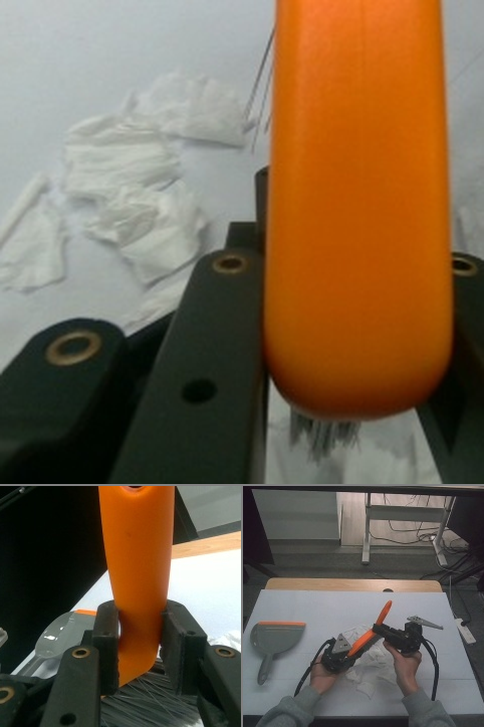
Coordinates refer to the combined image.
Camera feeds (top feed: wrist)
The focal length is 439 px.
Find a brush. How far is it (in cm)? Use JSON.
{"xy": [357, 202], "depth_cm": 6.4}
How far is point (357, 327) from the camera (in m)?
0.062
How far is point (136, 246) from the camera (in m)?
0.181
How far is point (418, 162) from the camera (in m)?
0.066
